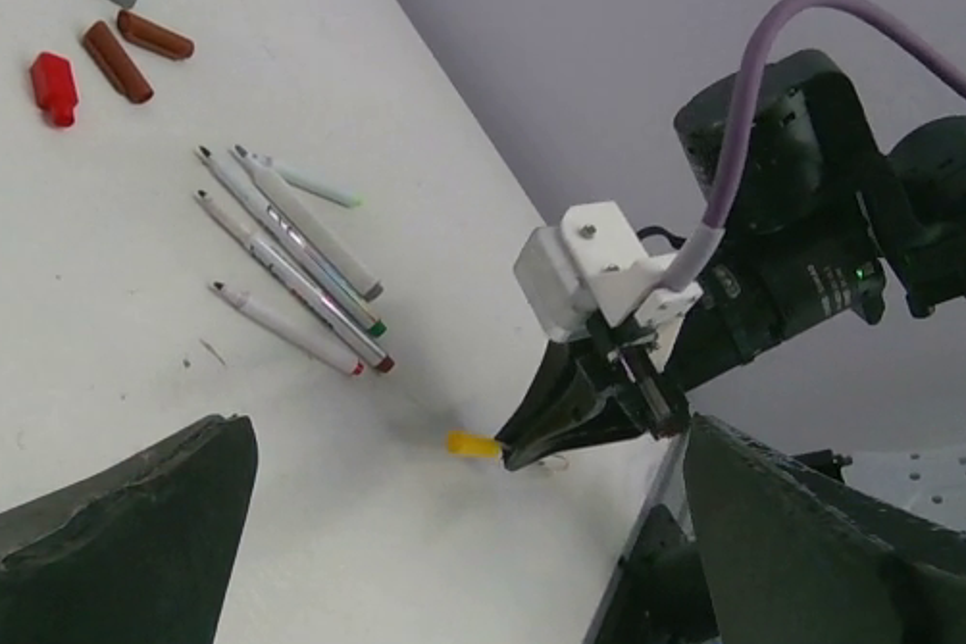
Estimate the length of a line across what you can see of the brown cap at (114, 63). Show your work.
Actual span ~ 4.1 cm
Edges: (90, 28), (141, 101)
Span in the image = sqrt((141 - 90)**2 + (101 - 28)**2) = 89 px
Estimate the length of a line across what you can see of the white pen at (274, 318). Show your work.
Actual span ~ 8.6 cm
Edges: (212, 283), (363, 369)
Span in the image = sqrt((363 - 212)**2 + (369 - 283)**2) = 174 px
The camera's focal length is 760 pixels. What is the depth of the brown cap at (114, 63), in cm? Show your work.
Distance from the camera = focal length * actual span / span in the image = 760 * 4.1 / 89 = 35.0 cm
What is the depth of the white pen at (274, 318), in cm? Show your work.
Distance from the camera = focal length * actual span / span in the image = 760 * 8.6 / 174 = 37.6 cm
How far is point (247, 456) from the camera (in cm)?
14.8
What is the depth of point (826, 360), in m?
0.725
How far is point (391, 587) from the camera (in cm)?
33.3
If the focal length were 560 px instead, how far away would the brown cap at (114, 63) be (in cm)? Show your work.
Distance from the camera = focal length * actual span / span in the image = 560 * 4.1 / 89 = 25.8 cm
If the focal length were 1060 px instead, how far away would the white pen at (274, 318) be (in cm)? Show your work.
Distance from the camera = focal length * actual span / span in the image = 1060 * 8.6 / 174 = 52.4 cm
